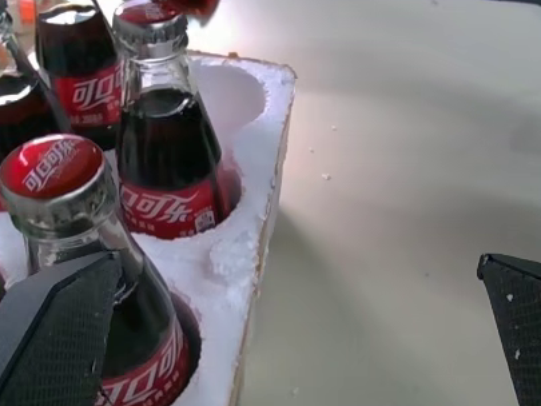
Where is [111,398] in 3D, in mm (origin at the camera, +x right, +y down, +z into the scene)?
(-51, 63, 164)

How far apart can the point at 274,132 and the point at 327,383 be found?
136 mm

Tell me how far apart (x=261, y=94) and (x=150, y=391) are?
18.8 cm

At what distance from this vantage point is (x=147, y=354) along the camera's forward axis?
0.540ft

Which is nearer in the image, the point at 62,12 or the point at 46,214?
the point at 46,214

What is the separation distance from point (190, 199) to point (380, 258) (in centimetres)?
15.9

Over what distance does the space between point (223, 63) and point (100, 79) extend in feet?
0.244

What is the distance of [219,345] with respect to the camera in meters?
0.189

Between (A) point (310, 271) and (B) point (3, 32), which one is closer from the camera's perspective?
(B) point (3, 32)

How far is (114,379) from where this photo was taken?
16.0 centimetres

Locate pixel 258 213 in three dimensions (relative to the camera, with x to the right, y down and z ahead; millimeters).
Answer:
(-6, 5, 238)

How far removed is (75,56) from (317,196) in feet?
0.612

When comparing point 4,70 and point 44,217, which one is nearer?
point 44,217

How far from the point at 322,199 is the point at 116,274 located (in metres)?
0.291

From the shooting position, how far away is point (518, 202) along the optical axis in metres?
0.392

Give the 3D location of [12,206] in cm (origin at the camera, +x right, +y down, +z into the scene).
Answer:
(-6.2, 0.1, 12.4)

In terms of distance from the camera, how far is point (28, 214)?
12.4 centimetres

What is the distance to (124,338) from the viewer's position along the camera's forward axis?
157 millimetres

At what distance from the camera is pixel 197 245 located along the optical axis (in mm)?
225

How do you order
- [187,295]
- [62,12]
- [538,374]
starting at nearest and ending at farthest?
[538,374] → [187,295] → [62,12]

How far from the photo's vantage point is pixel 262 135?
27.8 cm

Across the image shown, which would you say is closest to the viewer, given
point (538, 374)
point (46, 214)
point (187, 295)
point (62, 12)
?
point (538, 374)

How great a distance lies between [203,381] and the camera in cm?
17.9
